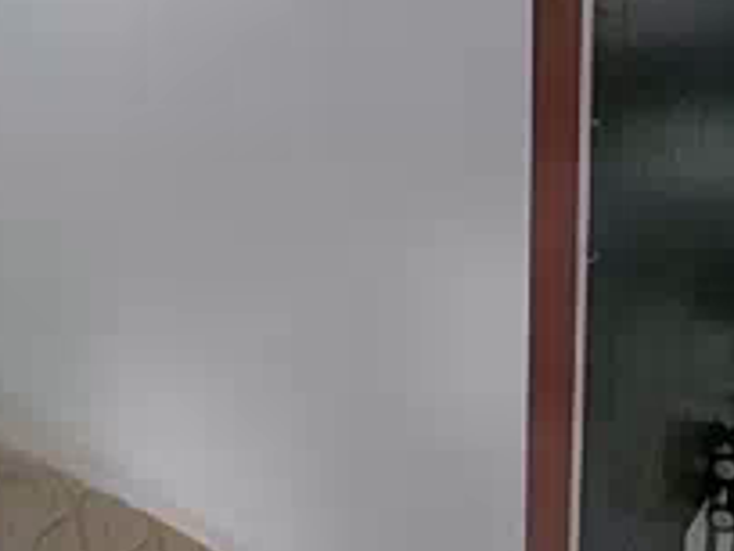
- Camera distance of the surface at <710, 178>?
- 462.6 centimeters
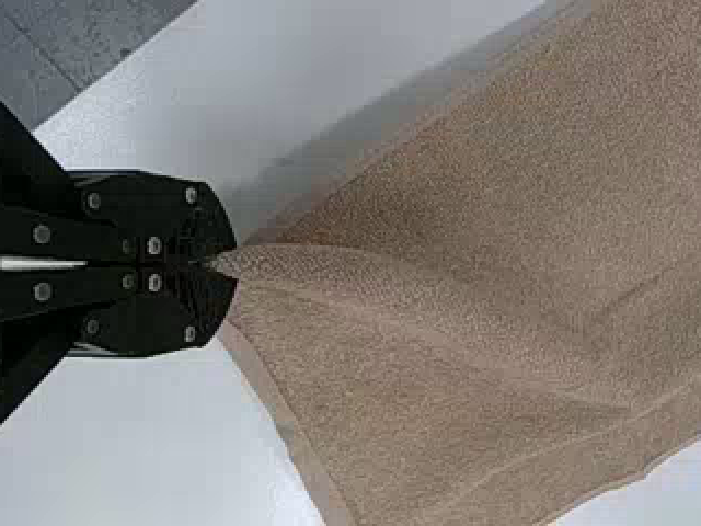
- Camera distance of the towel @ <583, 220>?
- 24.9 centimeters
